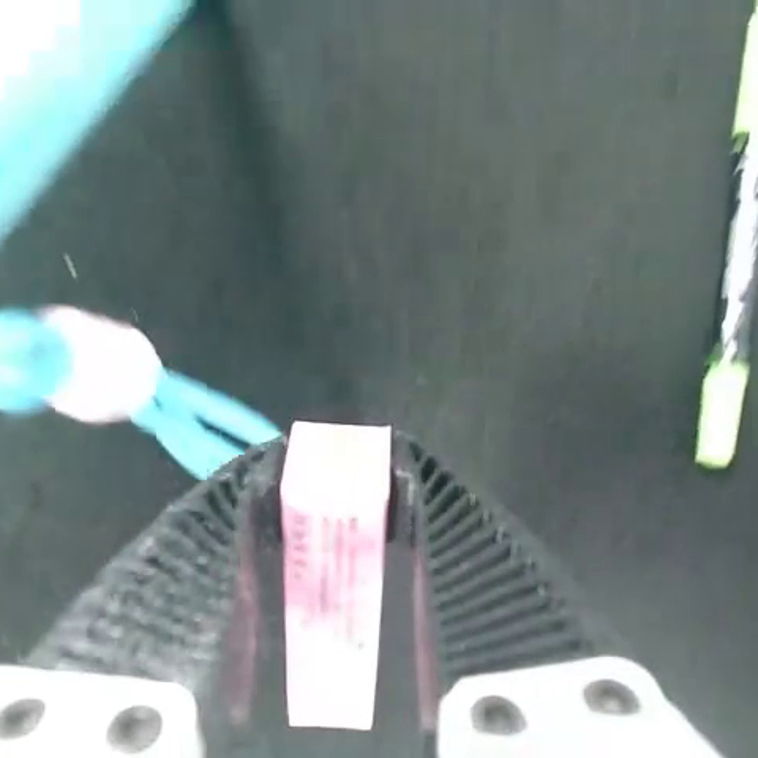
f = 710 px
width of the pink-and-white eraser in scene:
1.7 cm
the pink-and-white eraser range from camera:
11.9 cm
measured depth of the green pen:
21.7 cm
